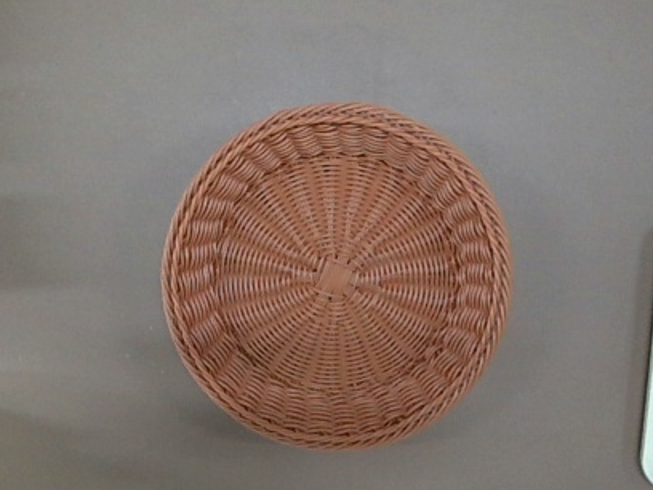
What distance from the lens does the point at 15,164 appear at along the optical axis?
56.6 centimetres

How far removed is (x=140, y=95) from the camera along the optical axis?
56.3cm

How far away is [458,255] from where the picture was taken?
0.551 metres

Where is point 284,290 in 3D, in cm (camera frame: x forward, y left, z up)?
(56.3, 3.9, -4.2)

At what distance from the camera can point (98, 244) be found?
0.571 m

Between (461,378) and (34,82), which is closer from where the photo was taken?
(461,378)

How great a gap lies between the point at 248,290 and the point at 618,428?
0.377 metres

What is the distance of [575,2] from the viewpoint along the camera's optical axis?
1.841 ft

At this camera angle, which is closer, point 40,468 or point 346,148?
point 346,148

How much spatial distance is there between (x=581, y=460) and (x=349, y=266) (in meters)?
0.296

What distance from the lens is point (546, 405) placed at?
0.583 metres

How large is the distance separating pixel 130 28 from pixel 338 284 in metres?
0.290

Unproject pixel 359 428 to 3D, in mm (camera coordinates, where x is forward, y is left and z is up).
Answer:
(540, -29, -163)

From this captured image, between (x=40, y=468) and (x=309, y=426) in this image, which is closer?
(x=309, y=426)

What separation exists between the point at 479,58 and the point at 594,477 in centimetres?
41.0

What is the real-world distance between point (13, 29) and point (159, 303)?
272mm

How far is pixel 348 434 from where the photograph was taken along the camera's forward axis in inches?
21.05

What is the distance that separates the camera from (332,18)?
0.560 m

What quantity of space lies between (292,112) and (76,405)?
344 millimetres

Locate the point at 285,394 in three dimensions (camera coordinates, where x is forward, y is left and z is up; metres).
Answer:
(0.559, 0.038, -0.137)

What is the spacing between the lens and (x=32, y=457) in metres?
0.583
